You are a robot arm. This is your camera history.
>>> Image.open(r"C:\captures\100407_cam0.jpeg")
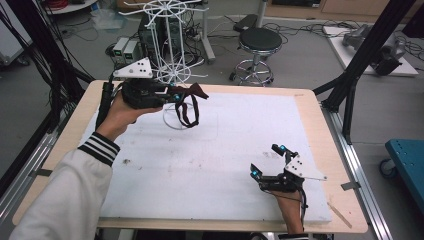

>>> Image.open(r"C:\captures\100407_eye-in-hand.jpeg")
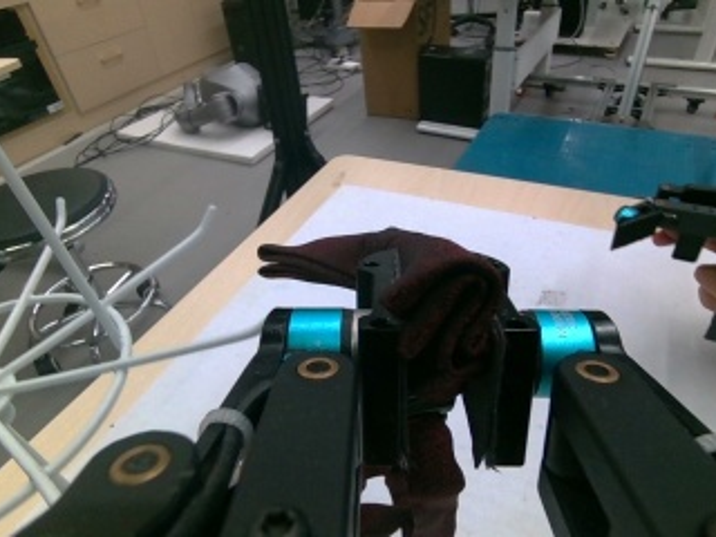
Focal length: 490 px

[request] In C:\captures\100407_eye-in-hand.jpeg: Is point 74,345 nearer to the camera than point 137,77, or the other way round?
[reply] point 74,345
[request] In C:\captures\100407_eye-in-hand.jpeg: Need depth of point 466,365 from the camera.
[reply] 0.3 feet
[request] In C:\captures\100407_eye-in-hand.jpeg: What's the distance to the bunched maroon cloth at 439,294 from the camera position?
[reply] 0.3 feet
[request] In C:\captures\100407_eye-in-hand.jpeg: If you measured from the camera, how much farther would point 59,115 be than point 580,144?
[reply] 2.5 feet
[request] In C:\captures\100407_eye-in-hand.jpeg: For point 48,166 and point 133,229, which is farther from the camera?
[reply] point 48,166
